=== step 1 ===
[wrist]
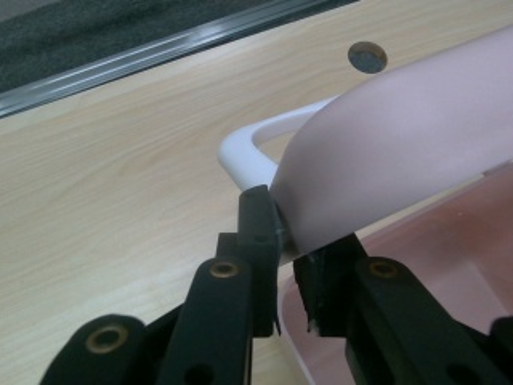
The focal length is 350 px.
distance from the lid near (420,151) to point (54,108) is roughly 0.406m
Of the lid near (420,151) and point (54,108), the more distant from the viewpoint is point (54,108).
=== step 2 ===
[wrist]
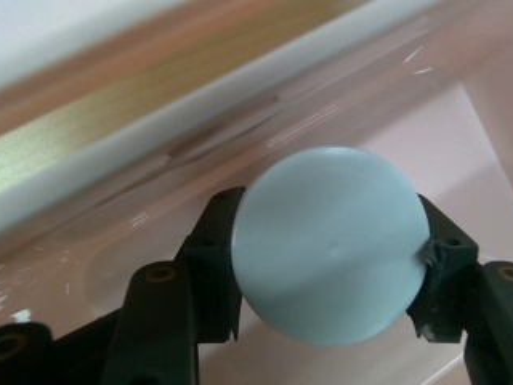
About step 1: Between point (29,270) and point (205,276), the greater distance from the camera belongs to point (29,270).
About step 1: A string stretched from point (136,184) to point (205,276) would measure 0.302m.
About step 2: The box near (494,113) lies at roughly 0.163m from the camera.
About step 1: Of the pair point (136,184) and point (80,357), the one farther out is point (136,184).
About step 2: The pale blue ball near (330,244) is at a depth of 0.076m.
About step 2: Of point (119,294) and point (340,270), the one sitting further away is point (119,294).
